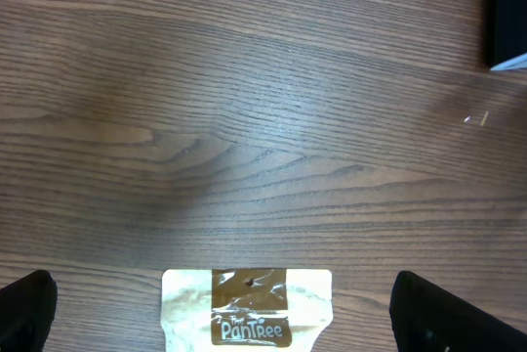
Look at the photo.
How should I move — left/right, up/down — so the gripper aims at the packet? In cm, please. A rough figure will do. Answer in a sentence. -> Aligning the claw with the packet in the gripper's frame takes 1cm right and 16cm down.
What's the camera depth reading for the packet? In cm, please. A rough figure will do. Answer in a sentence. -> From the lens, the packet is about 28cm away.
